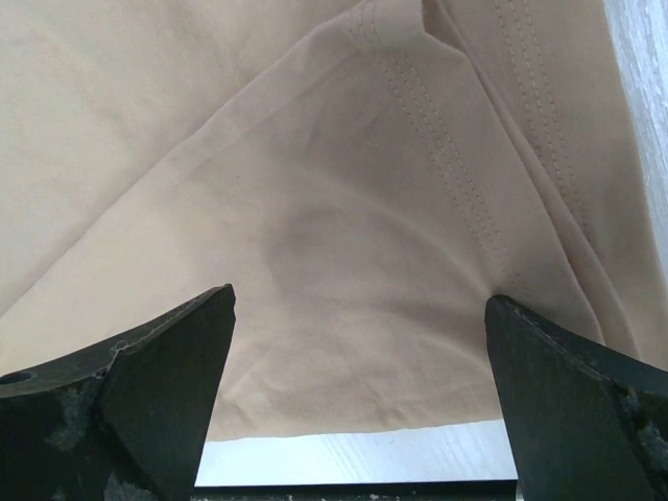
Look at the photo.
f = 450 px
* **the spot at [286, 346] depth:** 193 millimetres
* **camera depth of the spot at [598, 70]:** 107 millimetres
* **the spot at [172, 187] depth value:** 184 millimetres
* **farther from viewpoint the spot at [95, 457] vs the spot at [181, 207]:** the spot at [181, 207]
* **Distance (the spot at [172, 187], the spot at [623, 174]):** 157 millimetres
